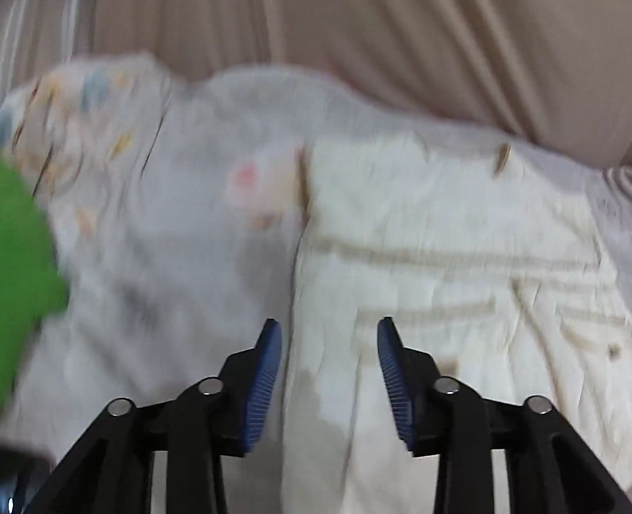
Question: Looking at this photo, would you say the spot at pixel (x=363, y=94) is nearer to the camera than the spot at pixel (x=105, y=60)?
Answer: no

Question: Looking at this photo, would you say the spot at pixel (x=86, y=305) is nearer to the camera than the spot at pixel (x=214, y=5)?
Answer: yes

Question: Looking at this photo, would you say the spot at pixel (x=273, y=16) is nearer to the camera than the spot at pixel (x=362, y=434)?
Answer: no

